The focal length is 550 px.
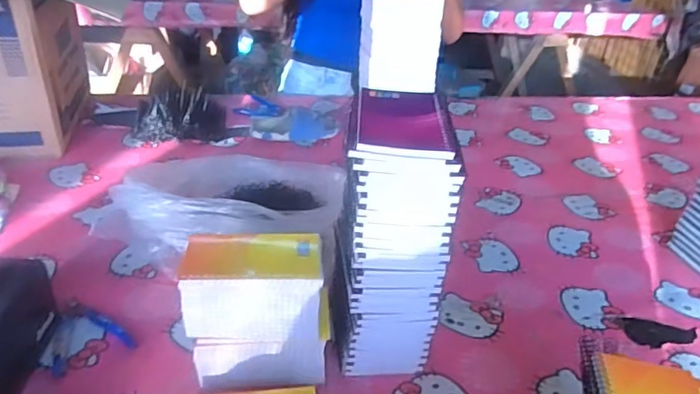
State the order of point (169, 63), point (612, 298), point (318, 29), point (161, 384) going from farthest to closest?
point (169, 63) → point (318, 29) → point (612, 298) → point (161, 384)

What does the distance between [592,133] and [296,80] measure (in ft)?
2.325

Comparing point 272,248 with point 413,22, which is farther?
point 413,22

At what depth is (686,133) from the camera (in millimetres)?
1301

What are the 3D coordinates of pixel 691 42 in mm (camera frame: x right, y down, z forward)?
(1426, -644, 2332)

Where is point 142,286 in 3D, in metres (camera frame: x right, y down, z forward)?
(-0.269, 0.117, 0.715)

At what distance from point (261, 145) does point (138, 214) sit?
41.7 cm

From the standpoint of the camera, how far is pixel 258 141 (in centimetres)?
108.0

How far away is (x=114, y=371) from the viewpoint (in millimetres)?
596

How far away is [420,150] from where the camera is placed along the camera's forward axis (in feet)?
1.501

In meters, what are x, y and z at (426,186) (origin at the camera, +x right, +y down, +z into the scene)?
(0.066, -0.009, 0.480)

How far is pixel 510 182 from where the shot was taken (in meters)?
1.029

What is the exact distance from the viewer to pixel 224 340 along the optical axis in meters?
0.545

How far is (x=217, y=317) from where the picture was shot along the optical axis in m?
0.530

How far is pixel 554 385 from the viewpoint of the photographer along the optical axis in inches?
24.44

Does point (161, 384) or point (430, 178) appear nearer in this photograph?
point (430, 178)

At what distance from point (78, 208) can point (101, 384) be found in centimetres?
36.3

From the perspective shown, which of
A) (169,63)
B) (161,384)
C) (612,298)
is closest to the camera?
(161,384)

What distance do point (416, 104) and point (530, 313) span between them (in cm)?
34.5

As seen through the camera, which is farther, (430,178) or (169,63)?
(169,63)

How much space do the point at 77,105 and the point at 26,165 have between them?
0.205 m

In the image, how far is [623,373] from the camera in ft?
1.682

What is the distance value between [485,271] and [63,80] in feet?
2.717
